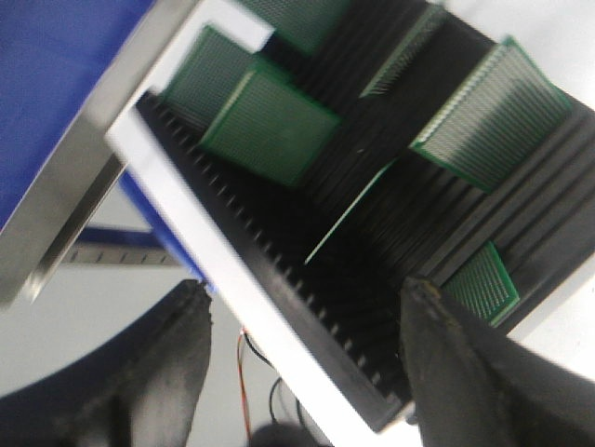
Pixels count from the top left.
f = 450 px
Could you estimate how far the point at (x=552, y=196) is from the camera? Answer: 23.9 centimetres
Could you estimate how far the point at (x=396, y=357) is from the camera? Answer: 23.1 centimetres
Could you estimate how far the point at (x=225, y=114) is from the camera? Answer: 27.7 centimetres
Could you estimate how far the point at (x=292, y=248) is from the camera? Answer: 25.8 centimetres
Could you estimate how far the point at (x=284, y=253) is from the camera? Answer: 24.6 centimetres
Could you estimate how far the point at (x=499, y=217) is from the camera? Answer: 25.3 centimetres
